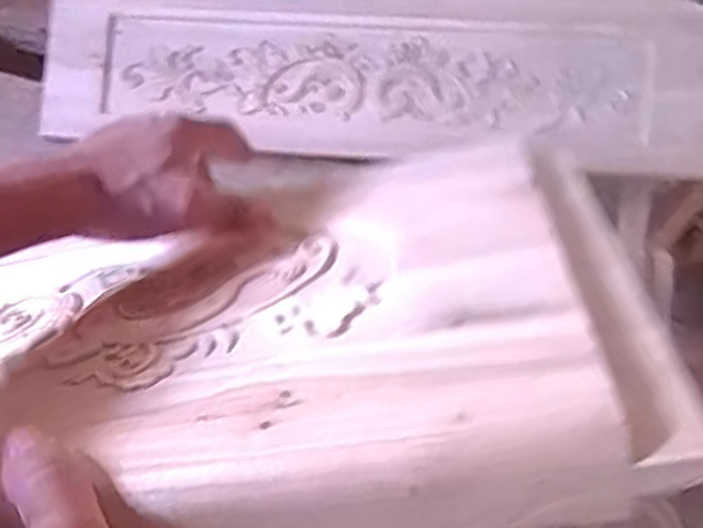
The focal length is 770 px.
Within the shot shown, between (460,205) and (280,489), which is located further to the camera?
(460,205)

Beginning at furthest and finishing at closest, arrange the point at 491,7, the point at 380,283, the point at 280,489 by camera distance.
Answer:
the point at 491,7 > the point at 380,283 > the point at 280,489

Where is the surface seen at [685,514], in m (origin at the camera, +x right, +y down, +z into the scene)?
(0.551, 0.413, 1.286)

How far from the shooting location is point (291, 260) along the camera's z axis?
0.43 metres

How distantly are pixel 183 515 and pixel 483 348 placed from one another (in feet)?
0.44

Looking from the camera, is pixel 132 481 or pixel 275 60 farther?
pixel 275 60

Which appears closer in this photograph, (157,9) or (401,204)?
(401,204)

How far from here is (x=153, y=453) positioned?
30.5 centimetres

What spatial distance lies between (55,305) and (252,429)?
21.0 centimetres

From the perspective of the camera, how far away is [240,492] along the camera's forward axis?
0.28 metres

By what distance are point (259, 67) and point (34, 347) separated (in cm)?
36.2

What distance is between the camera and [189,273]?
1.483 feet

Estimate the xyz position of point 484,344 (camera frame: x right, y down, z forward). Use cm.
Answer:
(5.5, 3.3, 31.6)

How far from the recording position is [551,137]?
671 millimetres

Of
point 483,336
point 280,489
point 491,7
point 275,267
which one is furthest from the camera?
point 491,7

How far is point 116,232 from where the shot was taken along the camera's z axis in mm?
412

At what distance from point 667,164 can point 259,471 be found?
49.4 cm

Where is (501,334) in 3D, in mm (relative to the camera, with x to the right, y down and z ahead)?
(62, 29, 319)

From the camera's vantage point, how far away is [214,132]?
1.564ft

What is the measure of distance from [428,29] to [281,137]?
16.2 centimetres

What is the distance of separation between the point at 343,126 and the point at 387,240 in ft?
0.93

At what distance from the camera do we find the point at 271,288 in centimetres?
40.7

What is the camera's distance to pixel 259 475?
28.3 cm
